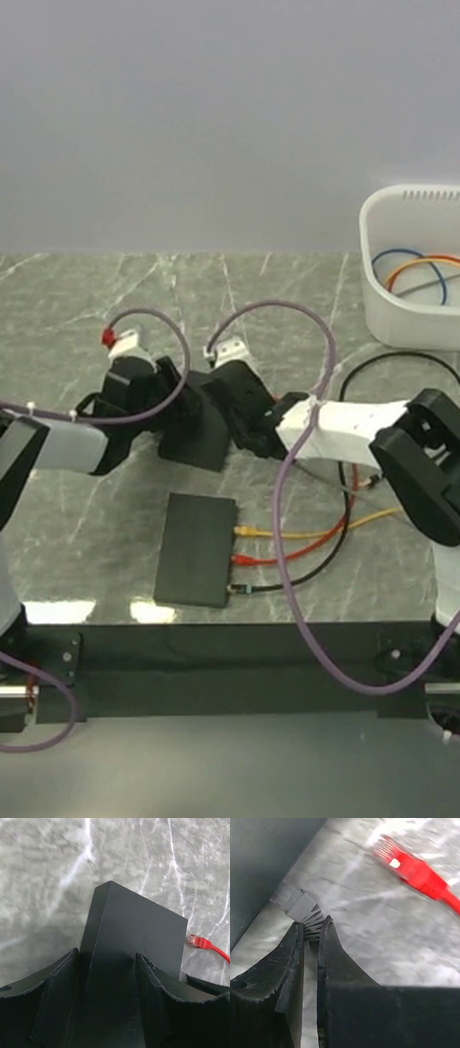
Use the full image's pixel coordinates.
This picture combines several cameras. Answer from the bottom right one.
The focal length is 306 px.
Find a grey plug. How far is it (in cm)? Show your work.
Position in the image: (300, 906)
Opposite edges: (291, 918), (315, 897)
Size in pixels = √((315 − 291)² + (918 − 897)²) = 32 px
Real size ≈ 1.4 cm
Depth = focal length × real size / size in pixels = 306 × 1.4 / 32 = 13.4 cm
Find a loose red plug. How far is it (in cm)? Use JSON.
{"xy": [404, 867], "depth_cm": 14.6}
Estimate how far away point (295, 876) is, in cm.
14.7
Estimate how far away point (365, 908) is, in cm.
15.7
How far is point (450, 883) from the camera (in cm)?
16.5
